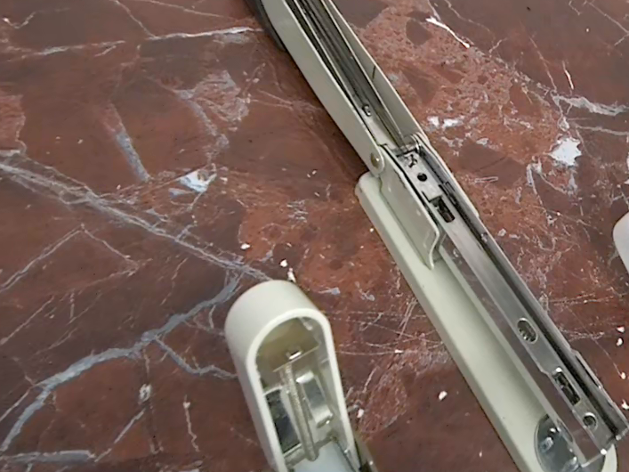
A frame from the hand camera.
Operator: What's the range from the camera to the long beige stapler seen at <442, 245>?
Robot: Around 230 millimeters.
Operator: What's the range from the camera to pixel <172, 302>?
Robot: Around 238 millimeters.
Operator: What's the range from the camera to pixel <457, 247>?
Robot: Around 224 millimeters.
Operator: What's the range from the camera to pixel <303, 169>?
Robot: Around 270 millimeters.
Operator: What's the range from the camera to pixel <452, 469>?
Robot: Around 211 millimeters.
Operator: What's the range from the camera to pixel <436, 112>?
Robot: Around 293 millimeters.
